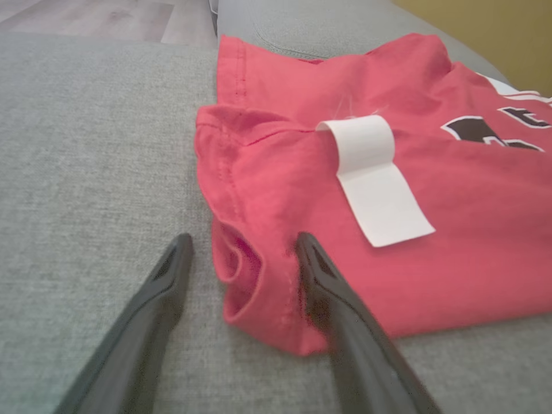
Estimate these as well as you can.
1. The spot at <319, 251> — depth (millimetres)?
94 millimetres
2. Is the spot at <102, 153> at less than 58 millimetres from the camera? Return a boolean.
False
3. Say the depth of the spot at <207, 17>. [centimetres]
163.7 centimetres
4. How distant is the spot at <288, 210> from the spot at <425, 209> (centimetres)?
5.8 centimetres
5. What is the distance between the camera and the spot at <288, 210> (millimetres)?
107 millimetres
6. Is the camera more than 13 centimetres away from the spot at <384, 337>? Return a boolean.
False
